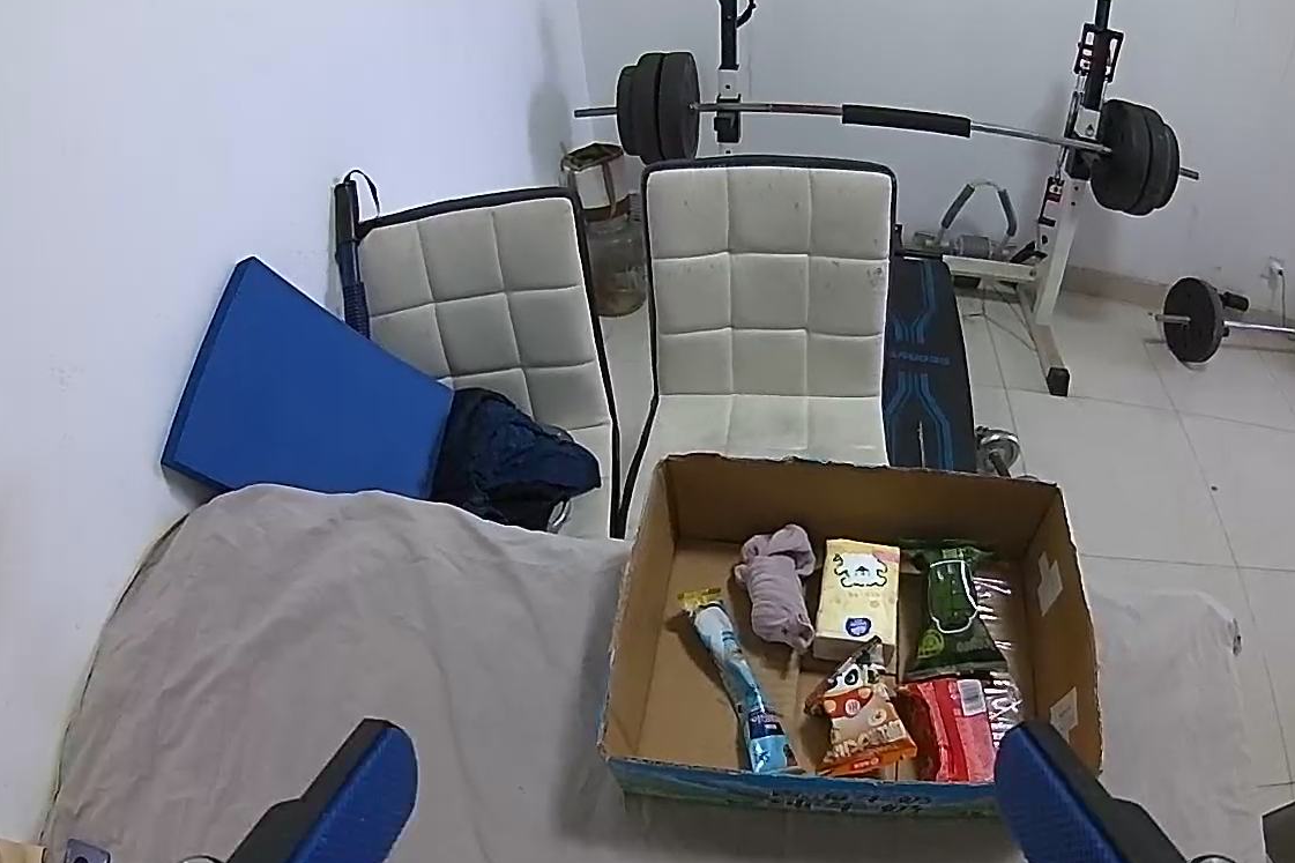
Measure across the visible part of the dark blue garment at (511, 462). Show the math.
Physical size ≈ 24.6 cm
Endpoints: (442, 438), (590, 490)
Apparent size = √((590 − 442)² + (490 − 438)²) = 157 px
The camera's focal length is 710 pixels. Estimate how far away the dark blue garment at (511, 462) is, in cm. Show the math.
Depth = focal length × physical size / apparent size = 710 × 24.6 / 157 = 111.2 cm
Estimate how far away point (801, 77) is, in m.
1.731
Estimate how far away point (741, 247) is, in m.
1.041
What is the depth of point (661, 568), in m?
0.581
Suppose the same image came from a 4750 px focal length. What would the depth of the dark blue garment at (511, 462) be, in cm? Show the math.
Depth = focal length × physical size / apparent size = 4750 × 24.6 / 157 = 744.3 cm
